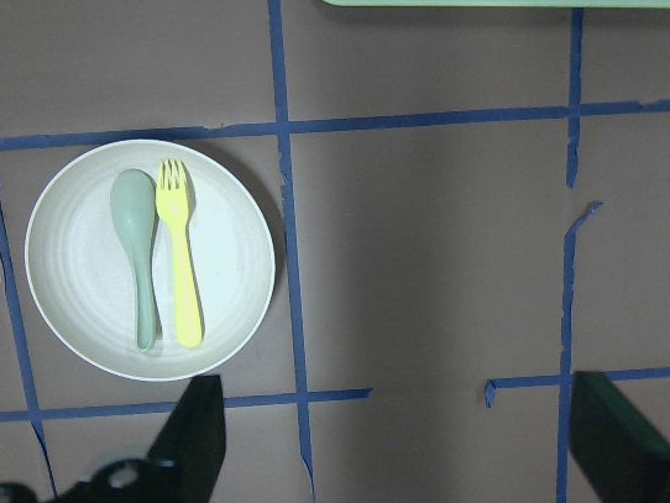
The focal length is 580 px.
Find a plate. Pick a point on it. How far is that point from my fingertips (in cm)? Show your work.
Where the fingertips would meet: pixel (395, 388), depth ~ 15.9 cm
Plate: pixel (80, 283), depth ~ 48.5 cm
Forward = object depth - fingertip depth = 48.5 - 15.9 = 32.6 cm
Right of the fingertips ~ -24.0 cm
Down from the fingertips ~ -0.8 cm
Distance = sqrt(forward**2 + right**2 + down**2) = sqrt(32.6**2 + (-24.0)**2 + (-0.8)**2) = 40.5 cm
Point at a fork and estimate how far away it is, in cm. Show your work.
Location: (172, 187)
Edges: (168, 159), (187, 346)
Apparent size = sqrt((187 - 168)**2 + (346 - 159)**2) = 188 px
True size ~ 15.6 cm
Distance = focal length * true size / apparent size = 580 * 15.6 / 188 = 48.1 cm
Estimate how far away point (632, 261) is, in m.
0.500
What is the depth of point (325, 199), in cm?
47.8
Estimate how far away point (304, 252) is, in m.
0.487
